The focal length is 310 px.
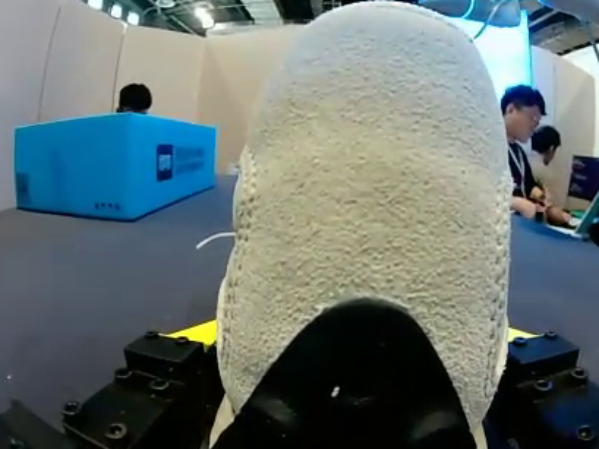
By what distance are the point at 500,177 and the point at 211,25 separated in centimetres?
617.0

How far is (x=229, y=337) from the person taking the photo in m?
0.067

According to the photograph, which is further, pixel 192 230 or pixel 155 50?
pixel 155 50

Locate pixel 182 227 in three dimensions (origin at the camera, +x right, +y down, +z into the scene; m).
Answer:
(-0.145, 0.005, 0.365)

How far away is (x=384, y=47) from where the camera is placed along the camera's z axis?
0.058 m

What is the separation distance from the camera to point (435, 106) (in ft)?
0.185

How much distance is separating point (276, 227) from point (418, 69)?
0.045 m

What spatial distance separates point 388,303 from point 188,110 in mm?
2860

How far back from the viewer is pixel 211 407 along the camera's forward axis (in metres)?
0.077

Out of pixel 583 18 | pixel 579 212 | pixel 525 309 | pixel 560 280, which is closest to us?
pixel 525 309

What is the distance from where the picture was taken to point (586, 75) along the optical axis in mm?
1678

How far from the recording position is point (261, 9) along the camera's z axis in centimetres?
435.1

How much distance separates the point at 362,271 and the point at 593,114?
3354mm

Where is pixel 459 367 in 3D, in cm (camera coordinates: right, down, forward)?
(3.2, 3.1, 5.3)

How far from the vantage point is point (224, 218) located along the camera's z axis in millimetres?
424

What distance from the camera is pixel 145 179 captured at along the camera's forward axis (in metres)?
0.403

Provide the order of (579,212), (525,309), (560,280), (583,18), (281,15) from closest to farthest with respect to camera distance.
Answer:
(525,309) < (560,280) < (583,18) < (579,212) < (281,15)

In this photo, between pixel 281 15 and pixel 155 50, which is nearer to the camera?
pixel 155 50

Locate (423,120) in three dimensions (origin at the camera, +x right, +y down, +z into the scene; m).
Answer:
(0.025, -0.021, 0.057)

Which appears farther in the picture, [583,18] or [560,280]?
[583,18]

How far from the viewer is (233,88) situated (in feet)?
8.003

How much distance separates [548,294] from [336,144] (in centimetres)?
23.8

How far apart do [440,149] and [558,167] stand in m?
2.754
